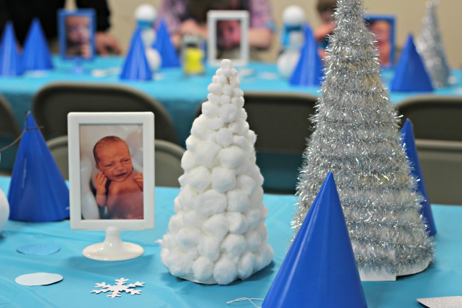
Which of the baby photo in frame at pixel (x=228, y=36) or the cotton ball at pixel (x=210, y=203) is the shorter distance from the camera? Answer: The cotton ball
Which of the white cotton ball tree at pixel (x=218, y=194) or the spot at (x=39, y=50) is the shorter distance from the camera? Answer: The white cotton ball tree at pixel (x=218, y=194)
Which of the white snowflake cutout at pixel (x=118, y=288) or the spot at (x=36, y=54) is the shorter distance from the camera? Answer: The white snowflake cutout at pixel (x=118, y=288)
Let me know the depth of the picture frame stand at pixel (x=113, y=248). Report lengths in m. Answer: 1.62 meters
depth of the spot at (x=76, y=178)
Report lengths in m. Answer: 1.61 meters
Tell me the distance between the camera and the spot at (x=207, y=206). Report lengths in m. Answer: 1.48 meters
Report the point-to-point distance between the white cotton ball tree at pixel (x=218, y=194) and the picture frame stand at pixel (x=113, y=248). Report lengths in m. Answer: 0.22 meters
